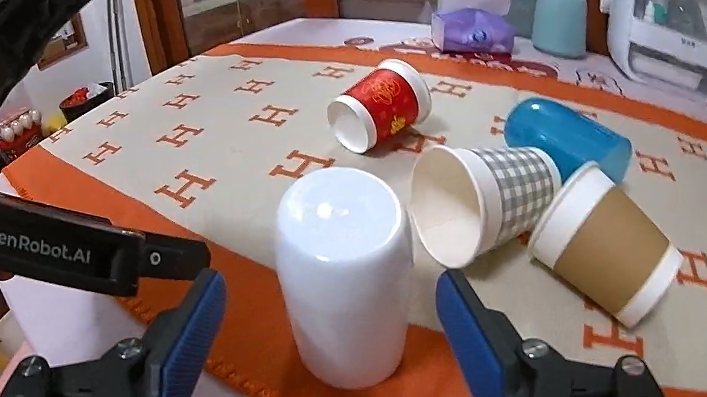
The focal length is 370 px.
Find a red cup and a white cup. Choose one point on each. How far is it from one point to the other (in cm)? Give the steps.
Red cup: pixel (391, 100), depth ~ 31.0 cm
White cup: pixel (344, 239), depth ~ 12.1 cm
Difference across the image ~ 9.9 cm
Depth difference = 31.0 - 12.1 = 18.9 cm
Straight-line distance = sqrt(difference across the image**2 + depth difference**2) = sqrt(9.9**2 + 18.9**2) = 21.3 cm
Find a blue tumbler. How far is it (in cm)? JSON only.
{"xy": [575, 141], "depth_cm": 23.0}
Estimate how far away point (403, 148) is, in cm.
33.3
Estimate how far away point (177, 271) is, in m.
0.143
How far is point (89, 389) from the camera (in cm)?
6.4
